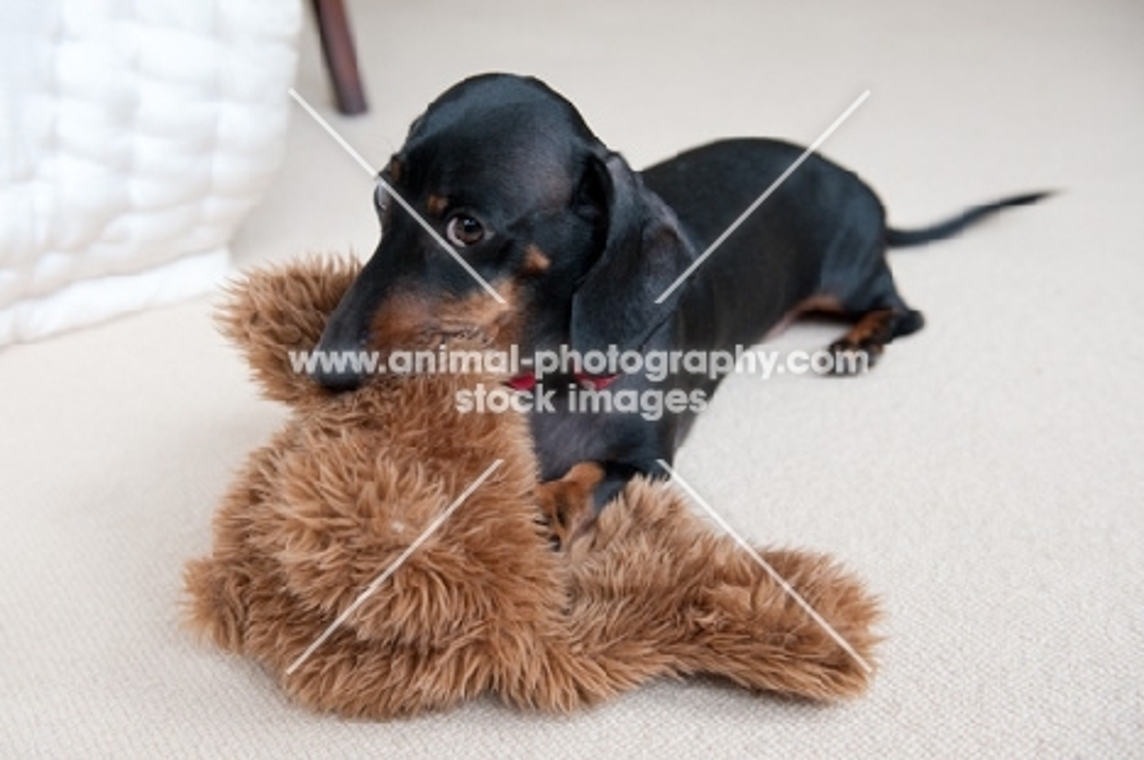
The camera is separated from the dachshund puppy by 1.0 m.
Relative to the camera, the brown furry toy located at x=480, y=558 sits at a depth of 0.9 m.
The distance from the camera to the point at x=812, y=238 comes out to 1.4 m.
The point at x=52, y=311 sits 1.4 m from the camera.
